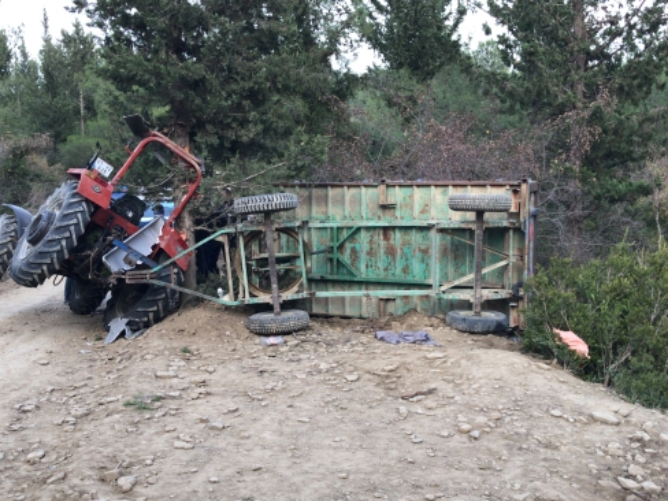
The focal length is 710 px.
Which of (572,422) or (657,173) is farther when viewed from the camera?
(657,173)

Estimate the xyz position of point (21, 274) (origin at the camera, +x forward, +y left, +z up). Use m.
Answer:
(8.67, 3.83, -0.29)

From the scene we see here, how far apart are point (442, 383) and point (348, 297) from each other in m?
3.06

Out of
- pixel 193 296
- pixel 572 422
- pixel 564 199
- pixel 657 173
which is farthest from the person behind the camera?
pixel 657 173

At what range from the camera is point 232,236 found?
9.75 metres

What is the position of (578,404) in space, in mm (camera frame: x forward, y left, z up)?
(6353, -2178, -1373)

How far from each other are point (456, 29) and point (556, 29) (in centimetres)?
570

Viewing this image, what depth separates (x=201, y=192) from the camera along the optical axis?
1028 centimetres

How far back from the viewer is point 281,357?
25.9 feet

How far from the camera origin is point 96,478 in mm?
5038

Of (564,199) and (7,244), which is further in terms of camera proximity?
(564,199)

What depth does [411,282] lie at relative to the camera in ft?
30.8

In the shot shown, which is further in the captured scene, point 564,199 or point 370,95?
point 370,95

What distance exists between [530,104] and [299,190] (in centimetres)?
851

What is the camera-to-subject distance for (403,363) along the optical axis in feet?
24.5

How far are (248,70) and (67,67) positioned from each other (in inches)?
876

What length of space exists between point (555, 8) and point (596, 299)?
9.33 m

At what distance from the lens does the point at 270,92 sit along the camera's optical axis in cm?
1240

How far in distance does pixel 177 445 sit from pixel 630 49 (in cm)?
1395

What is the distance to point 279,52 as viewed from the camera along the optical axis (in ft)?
42.2

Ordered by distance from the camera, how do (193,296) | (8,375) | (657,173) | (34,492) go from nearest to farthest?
1. (34,492)
2. (8,375)
3. (193,296)
4. (657,173)

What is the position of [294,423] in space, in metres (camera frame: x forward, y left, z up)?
(6.08, 0.33, -1.48)

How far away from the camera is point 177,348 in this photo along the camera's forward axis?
819cm
